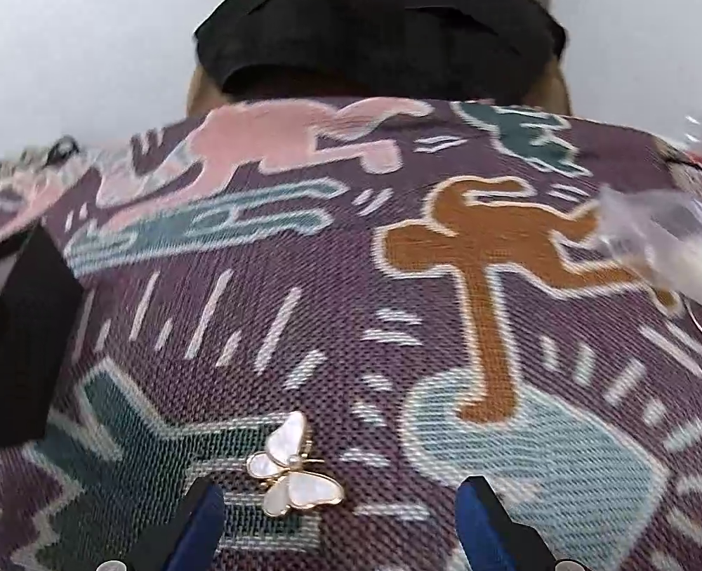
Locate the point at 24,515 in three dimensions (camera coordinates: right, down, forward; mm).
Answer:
(-152, 96, 135)

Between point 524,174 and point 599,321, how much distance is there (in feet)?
0.465

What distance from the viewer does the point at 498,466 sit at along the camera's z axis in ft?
0.464

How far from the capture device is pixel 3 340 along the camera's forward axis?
158 millimetres

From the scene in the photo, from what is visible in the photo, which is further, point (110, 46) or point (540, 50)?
point (110, 46)

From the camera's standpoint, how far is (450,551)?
12.0cm

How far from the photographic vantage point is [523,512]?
12.7 cm

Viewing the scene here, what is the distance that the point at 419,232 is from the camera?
247 millimetres

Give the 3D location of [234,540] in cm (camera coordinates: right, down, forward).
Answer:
(-4.2, 8.8, 12.9)

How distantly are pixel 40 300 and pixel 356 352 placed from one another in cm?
17.5

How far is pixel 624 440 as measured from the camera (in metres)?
0.141

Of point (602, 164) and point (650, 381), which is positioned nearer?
point (650, 381)

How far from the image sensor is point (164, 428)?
0.546 feet

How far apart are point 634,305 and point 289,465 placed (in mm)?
189

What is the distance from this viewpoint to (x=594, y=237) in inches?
9.17

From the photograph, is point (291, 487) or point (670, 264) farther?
point (670, 264)

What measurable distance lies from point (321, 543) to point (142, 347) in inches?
5.39

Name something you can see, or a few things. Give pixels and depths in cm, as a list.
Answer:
- brooch (295, 464): 14.3 cm
